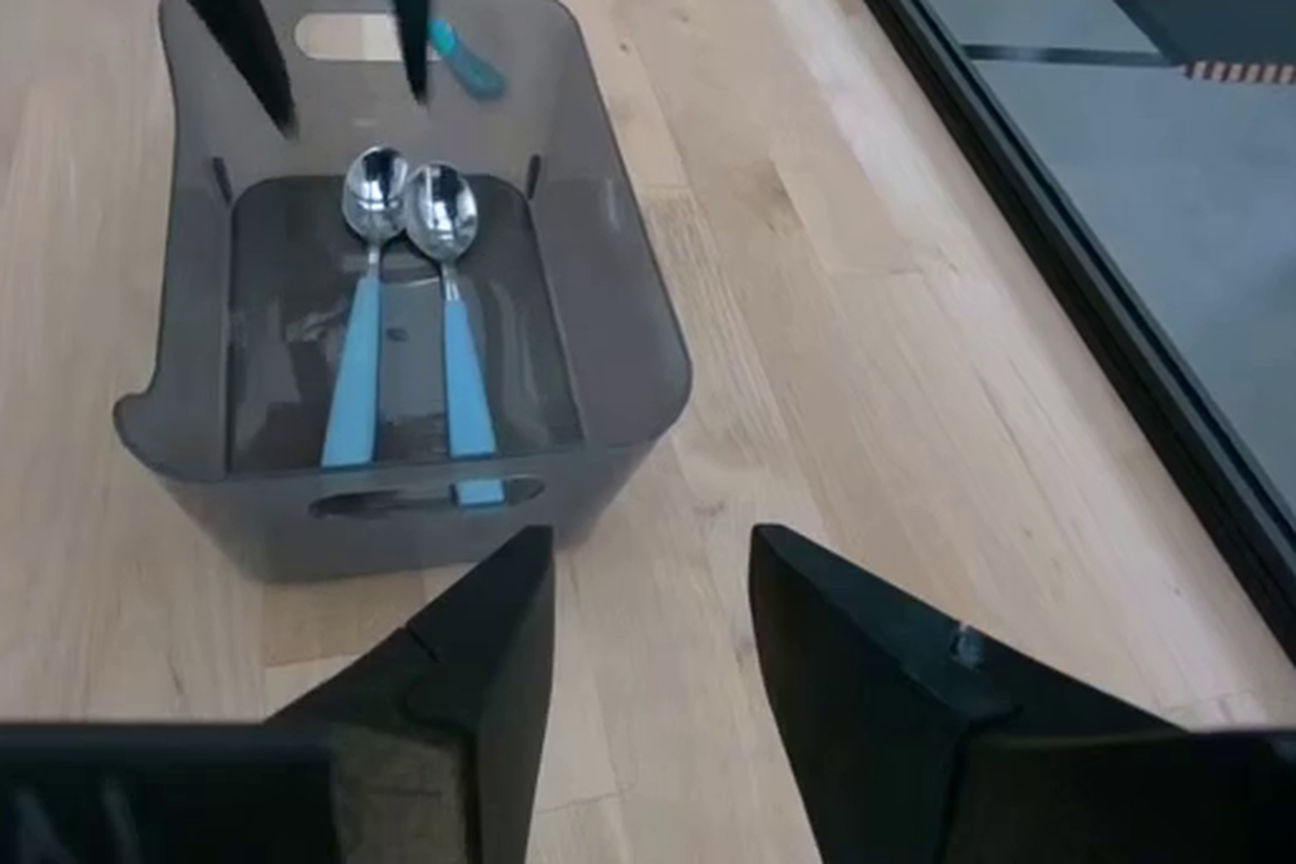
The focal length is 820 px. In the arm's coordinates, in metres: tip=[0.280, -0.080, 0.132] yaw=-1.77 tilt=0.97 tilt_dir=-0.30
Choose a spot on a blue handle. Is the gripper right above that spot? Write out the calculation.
Blue handle: at (463, 375)
Going straight down, the gripper lands at: (535, 776)
Gap right in the picture ≈ -0.031 m
Gap up in the picture ≈ 0.128 m
Picture right, in the arm's axes = (cos(yaw), sin(yaw)) = (cos(-1.77), sin(-1.77)) = (-0.198, -0.980)
Picture up, in the arm's axes = (-sin(yaw), cos(yaw)) = (0.980, -0.198)
Move = gap right × picture right + gap up × picture up = -0.031 × (-0.198, -0.980) + 0.128 × (0.980, -0.198) = (0.132, 0.005) m
Goal = tip + move = (0.280, -0.080) + (0.132, 0.005) = (0.412, -0.075) m
Distance to move = √(0.132² + 0.005²) = 0.132 m
Lined up (within 0.02 m)? 0.132 ≥ 0.02, so no
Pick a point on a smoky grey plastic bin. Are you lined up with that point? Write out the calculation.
Smoky grey plastic bin: at (576, 327)
Going straight down, the gripper lands at: (535, 776)
Gap right in the picture ≈ 0.008 m
Gap up in the picture ≈ 0.148 m
Picture right, in the arm's axes = (cos(yaw), sin(yaw)) = (cos(-1.77), sin(-1.77)) = (-0.198, -0.980)
Picture up, in the arm's axes = (-sin(yaw), cos(yaw)) = (0.980, -0.198)
Move = gap right × picture right + gap up × picture up = 0.008 × (-0.198, -0.980) + 0.148 × (0.980, -0.198) = (0.143, -0.037) m
Goal = tip + move = (0.280, -0.080) + (0.143, -0.037) = (0.423, -0.117) m
Distance to move = √(0.143² + (-0.037)²) = 0.148 m
Lined up (within 0.02 m)? 0.148 ≥ 0.02, so no
